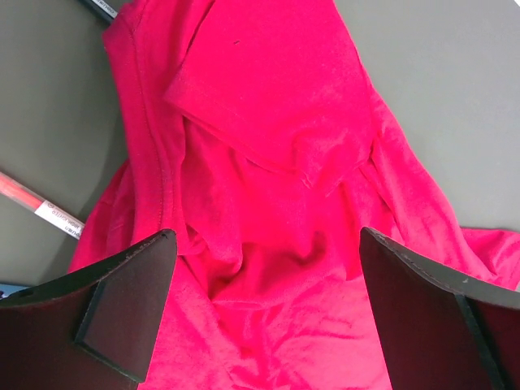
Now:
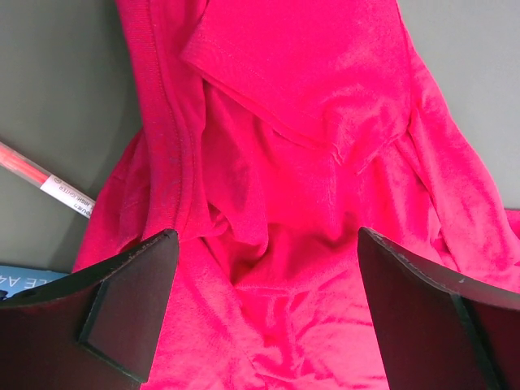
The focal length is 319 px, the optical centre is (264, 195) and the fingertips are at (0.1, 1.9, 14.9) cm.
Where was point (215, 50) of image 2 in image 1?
[194, 92]
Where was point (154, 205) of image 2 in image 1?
[138, 226]
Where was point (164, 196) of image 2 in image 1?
[147, 218]
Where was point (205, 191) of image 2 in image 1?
[184, 215]
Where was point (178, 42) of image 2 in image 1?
[161, 85]
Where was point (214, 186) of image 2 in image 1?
[192, 210]
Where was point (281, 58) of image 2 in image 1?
[253, 97]
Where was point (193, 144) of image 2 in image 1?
[173, 173]
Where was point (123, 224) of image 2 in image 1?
[110, 244]
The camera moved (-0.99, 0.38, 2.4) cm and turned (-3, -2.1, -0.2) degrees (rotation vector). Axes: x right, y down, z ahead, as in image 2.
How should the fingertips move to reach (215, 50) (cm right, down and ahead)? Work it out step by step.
In image 1: (194, 92)
Lens distortion: small
Without the rotation = (194, 92) rotated by (3, 2.1, 0.2) degrees = (205, 74)
Disparity in y = 74 − 50 = 24 px
Pixels from centre = 74 − 195 = -121 px
Depth = (focal length × move down − pixels from centre × move ahead) / disparity = (319 × 0.38 − (-121) × 2.4) / 24 = (121.22 − (-290.4)) / 24 = 411.62 / 24 = 17.2 cm
Right of the camera = (x − centre x) × depth / focal length = (215 − 264) × 17.2 / 319 = -2.6 cm
Down from the camera = (y − centre y) × depth / focal length = (50 − 195) × 17.2 / 319 = -7.8 cm
From the fingertips = (right, down, depth) − fingertips = (-2.6, -7.8, 17.2) − (0.1, 1.9, 14.9) = (-2.7, -9.7, 2.3) cm
Would closing now pinch that exact spot? no
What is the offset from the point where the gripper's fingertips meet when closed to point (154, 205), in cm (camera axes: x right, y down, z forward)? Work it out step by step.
In image 1: (138, 226)
Lens distortion: small
Without the rotation = (138, 226) rotated by (3, 2.1, 0.2) degrees = (152, 208)
Disparity in y = 208 − 205 = 3 px, too small to triangulate
Estimated depth ≈ 17.1 cm
Right of the camera = (x − centre x) × depth / focal length = (154 − 264) × 17.1 / 319 = -5.9 cm
Down from the camera = (y − centre y) × depth / focal length = (205 − 195) × 17.1 / 319 = 0.5 cm
From the fingertips = (right, down, depth) − fingertips = (-5.9, 0.5, 17.1) − (0.1, 1.9, 14.9) = (-6.0, -1.4, 2.2) cm
Would closing now pinch that exact spot? no
